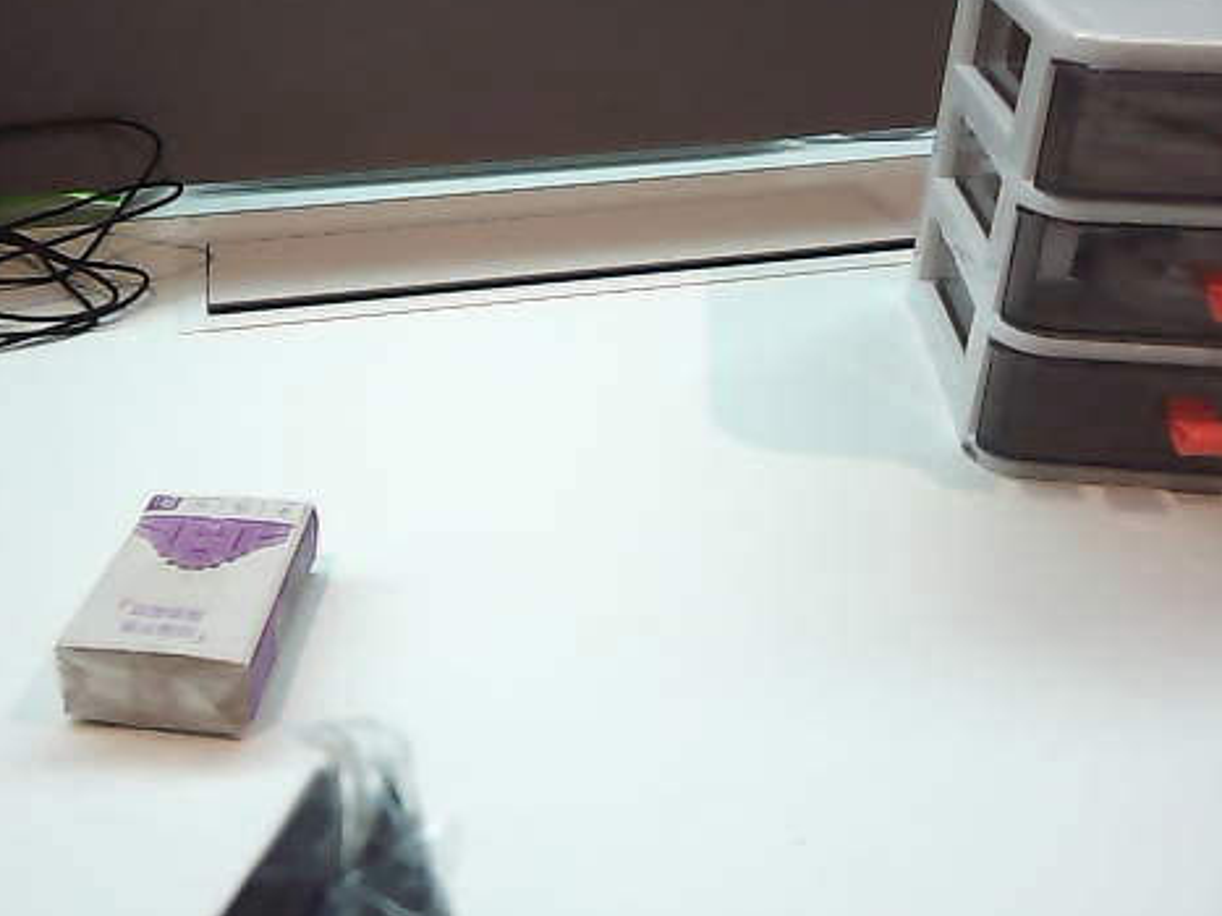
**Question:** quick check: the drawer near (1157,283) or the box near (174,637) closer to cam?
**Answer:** the box

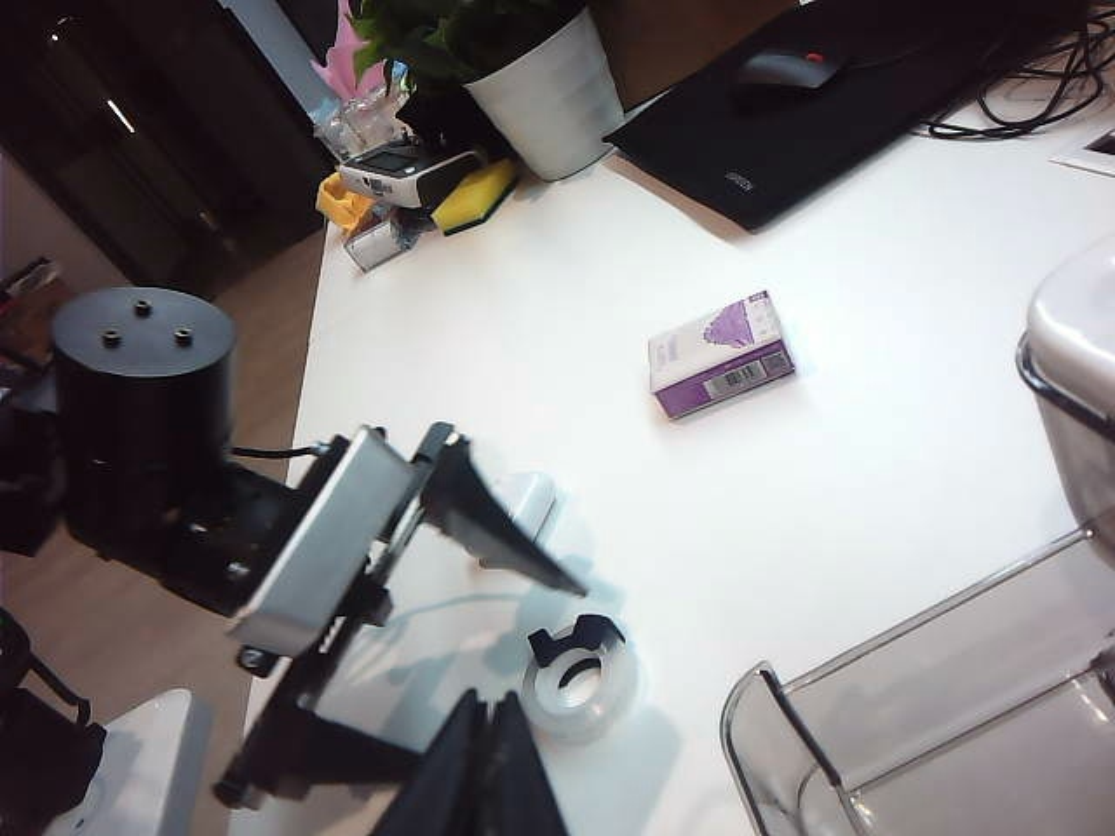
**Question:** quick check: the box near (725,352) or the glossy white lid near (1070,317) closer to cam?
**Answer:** the glossy white lid

